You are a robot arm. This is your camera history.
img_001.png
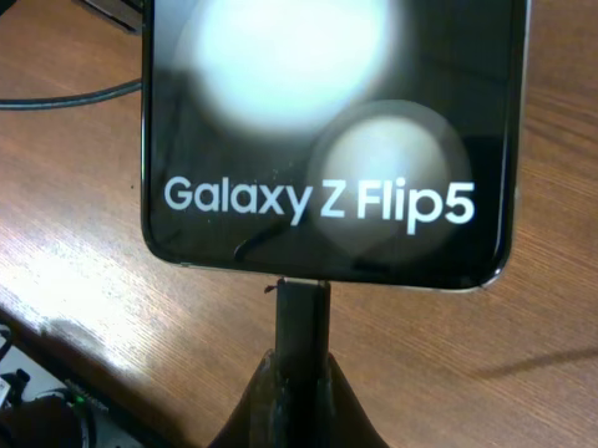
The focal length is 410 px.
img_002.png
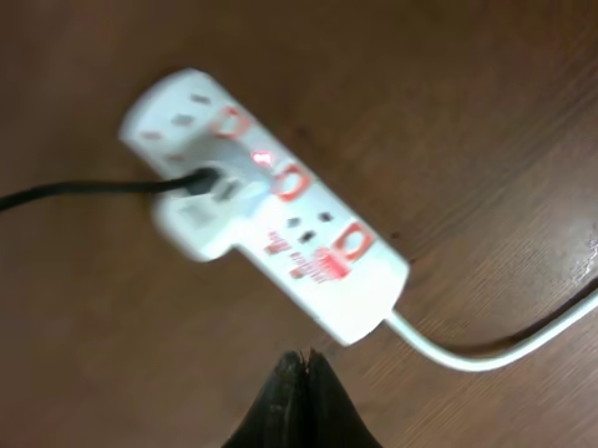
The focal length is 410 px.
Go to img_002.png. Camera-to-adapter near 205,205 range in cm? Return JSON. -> {"value_cm": 23.5}
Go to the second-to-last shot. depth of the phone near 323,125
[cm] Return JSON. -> {"value_cm": 7.2}
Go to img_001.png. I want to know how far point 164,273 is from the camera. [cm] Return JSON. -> {"value_cm": 34.6}
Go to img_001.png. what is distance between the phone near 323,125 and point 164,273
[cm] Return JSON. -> {"value_cm": 30.5}
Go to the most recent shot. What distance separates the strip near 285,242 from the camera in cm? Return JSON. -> {"value_cm": 26.3}
